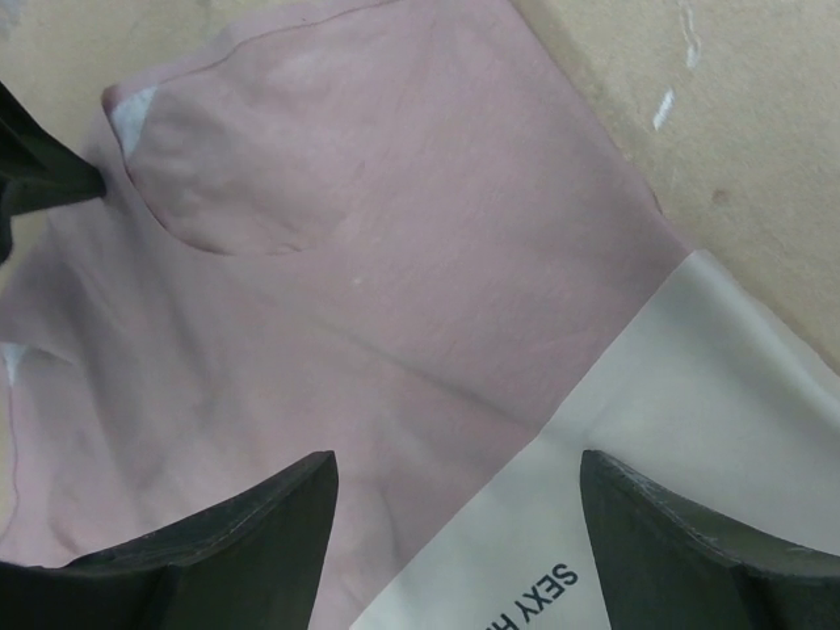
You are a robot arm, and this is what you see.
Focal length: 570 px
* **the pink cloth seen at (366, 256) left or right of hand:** Left.
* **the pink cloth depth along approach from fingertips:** 0.064 meters.
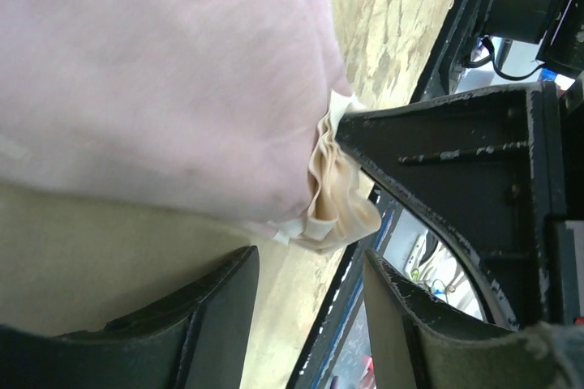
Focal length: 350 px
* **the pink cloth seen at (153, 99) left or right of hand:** Left.
